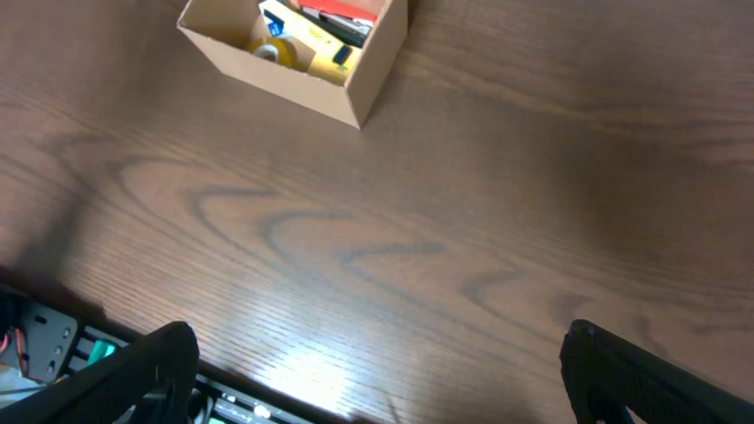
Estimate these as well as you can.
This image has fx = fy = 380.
Question: How far should the end effector advance along its axis to be level with the box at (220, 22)?
[A] 196 mm
[B] 390 mm
Answer: [B]

Question: Robot, is the yellow highlighter under 200 mm from your finger tips?
[A] No
[B] Yes
Answer: [A]

Question: Report the horizontal and vertical correction that brings the gripper in line with the box.
[A] right 170 mm, then down 85 mm
[B] left 170 mm, then down 85 mm
[C] left 170 mm, then up 85 mm
[D] right 170 mm, then up 85 mm
Answer: [C]

